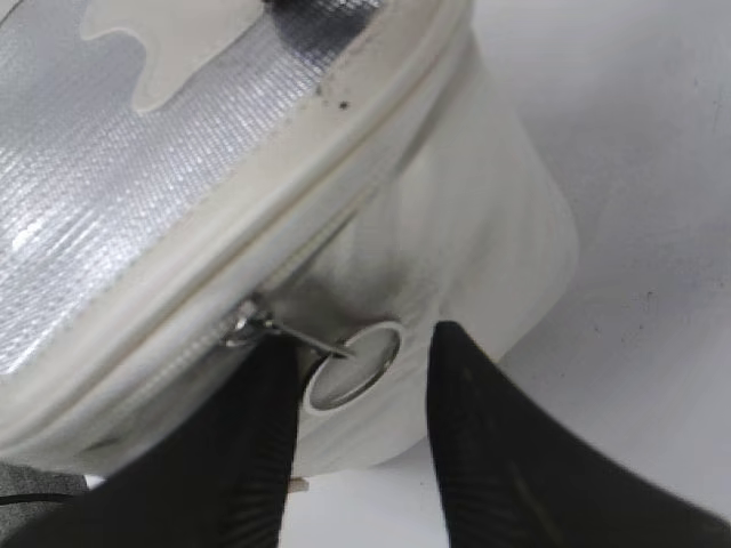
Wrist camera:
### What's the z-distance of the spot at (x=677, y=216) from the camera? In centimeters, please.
21.5 cm

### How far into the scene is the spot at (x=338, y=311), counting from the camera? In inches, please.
4.7 in

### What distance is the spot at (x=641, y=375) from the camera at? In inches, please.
8.0 in

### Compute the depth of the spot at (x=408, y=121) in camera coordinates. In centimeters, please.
10.0 cm

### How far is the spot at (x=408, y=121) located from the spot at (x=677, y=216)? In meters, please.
0.160 m

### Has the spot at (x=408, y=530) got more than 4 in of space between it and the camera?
yep

